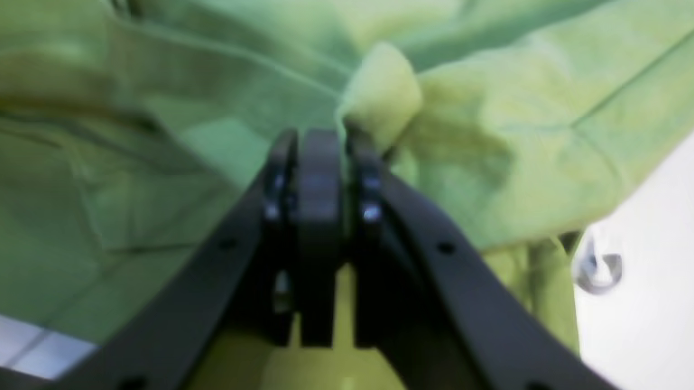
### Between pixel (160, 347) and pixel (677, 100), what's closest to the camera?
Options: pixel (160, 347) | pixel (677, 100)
pixel (160, 347)

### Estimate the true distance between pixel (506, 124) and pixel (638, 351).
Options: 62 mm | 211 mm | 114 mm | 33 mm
114 mm

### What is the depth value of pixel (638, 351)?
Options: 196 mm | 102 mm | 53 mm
196 mm

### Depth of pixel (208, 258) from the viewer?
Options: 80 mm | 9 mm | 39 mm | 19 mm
80 mm

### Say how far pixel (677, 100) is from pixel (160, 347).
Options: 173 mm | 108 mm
173 mm

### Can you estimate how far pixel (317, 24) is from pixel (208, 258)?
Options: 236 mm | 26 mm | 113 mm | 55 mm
113 mm

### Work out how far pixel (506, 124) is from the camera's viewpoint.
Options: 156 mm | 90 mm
156 mm

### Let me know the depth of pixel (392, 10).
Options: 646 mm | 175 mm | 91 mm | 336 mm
175 mm

